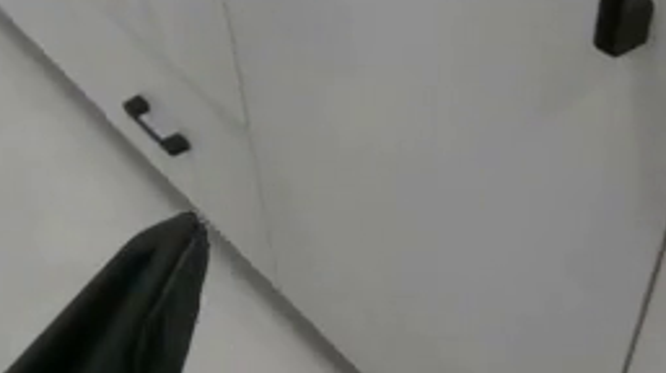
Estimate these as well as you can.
Which is further off, the spot at <257, 6> or the spot at <519, 89>?
the spot at <257, 6>
whether the spot at <133, 164> is farther from the viewer than the spot at <418, 281>
Reply YES or NO.
YES
distance from the spot at <519, 89> to the spot at <656, 275>?
11.3 cm
Compute the depth of the spot at <397, 167> in camera coordinates.
56.5 cm
For this image, determine the depth of the spot at <454, 169>.
50.3 cm
